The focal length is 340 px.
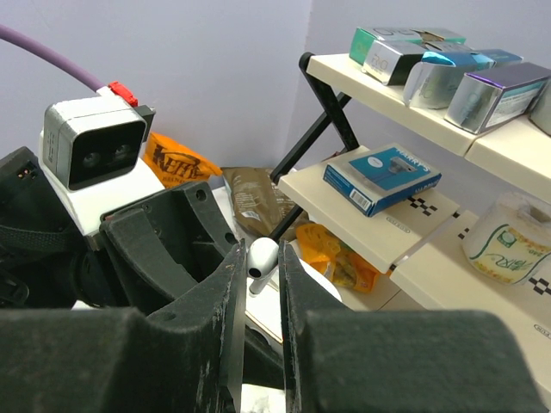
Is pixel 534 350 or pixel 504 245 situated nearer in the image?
pixel 534 350

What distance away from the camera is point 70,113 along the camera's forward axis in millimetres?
156

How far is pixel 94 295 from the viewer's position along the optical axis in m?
0.224

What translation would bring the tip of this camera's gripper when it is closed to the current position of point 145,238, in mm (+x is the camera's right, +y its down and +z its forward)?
(-63, -4, 26)

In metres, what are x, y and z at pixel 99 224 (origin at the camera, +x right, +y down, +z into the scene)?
(-0.098, 0.009, 0.185)

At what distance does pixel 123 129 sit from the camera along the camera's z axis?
171mm

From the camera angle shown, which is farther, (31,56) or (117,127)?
(31,56)

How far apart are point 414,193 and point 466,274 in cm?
16.7

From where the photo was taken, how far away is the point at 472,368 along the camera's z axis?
31mm

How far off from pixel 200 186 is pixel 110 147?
0.055 meters

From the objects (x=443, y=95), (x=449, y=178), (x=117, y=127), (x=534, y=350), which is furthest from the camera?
(x=449, y=178)

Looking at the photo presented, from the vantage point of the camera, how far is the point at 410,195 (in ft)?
1.927

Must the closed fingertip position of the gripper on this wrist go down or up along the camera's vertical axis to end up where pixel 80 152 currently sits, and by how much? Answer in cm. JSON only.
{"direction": "up", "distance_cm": 4.6}

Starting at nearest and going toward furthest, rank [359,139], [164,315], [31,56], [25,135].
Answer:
[164,315], [31,56], [25,135], [359,139]

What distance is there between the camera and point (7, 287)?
0.238 m

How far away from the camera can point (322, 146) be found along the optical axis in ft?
3.113

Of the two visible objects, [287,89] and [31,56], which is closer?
[31,56]

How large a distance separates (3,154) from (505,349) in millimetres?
718

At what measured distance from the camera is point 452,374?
0.099 feet

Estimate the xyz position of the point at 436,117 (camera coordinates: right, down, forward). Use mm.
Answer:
(169, -96, 356)

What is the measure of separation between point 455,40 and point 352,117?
1.164 feet

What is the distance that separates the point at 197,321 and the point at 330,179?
1.727 feet

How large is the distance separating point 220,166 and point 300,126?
0.261 metres

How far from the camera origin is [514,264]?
453 mm

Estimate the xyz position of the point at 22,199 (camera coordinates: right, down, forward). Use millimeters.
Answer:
(-157, -6, 205)

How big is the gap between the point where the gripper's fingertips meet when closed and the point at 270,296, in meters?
0.047

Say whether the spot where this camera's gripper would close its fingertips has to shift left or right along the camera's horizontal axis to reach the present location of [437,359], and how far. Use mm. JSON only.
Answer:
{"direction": "right", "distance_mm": 21}
